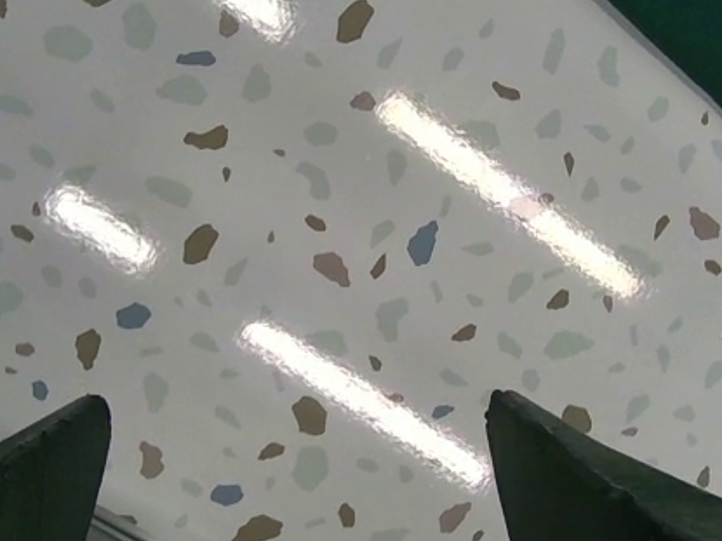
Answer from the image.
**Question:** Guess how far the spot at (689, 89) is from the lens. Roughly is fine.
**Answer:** 32 centimetres.

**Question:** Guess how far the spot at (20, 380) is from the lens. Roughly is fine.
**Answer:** 31 centimetres.

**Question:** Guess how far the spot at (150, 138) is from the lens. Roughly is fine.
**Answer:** 29 centimetres.

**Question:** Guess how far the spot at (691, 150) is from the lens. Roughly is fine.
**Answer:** 33 centimetres.

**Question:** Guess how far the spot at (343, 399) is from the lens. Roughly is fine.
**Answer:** 33 centimetres.

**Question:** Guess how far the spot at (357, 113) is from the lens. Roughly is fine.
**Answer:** 30 centimetres.

